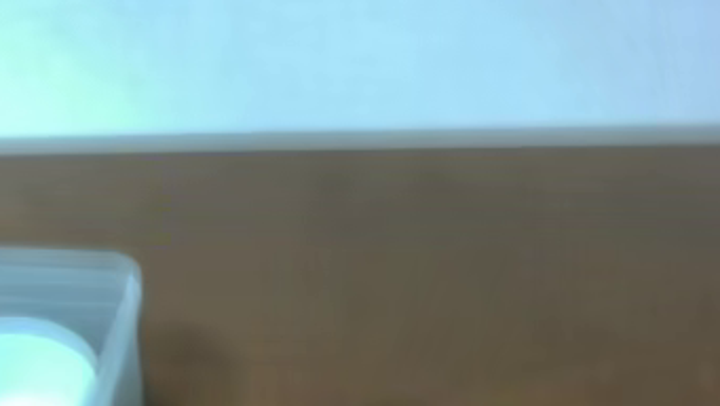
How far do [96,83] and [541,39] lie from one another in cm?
37.7

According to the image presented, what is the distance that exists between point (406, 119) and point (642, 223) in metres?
0.20

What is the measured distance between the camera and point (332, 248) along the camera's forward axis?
48.9 cm

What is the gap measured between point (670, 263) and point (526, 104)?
7.58 inches

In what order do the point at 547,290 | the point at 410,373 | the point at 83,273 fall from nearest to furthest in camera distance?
the point at 83,273 < the point at 410,373 < the point at 547,290

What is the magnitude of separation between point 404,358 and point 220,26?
0.32m

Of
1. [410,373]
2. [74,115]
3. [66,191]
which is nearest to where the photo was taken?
[410,373]

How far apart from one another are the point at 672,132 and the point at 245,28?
0.38m

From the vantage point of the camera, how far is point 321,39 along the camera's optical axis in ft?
1.89

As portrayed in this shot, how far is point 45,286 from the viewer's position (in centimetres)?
29.9

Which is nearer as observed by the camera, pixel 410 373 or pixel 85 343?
pixel 85 343

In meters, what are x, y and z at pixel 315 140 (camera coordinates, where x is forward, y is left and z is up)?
(0.625, 0.042, 0.056)

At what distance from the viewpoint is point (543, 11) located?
0.58 m

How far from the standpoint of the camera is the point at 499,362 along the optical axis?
40.0 centimetres

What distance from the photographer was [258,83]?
589 mm

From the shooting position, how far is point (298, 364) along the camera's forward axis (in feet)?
1.28

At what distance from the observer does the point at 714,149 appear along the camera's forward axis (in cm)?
62.4

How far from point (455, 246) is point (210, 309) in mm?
177

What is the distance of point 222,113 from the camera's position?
0.60m

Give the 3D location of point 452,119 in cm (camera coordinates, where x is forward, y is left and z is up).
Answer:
(62.1, -7.8, 7.2)

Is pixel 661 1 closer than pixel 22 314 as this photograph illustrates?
No

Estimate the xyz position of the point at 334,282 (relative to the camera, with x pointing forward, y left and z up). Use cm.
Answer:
(45.6, 1.8, -5.2)

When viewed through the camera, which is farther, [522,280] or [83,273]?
[522,280]
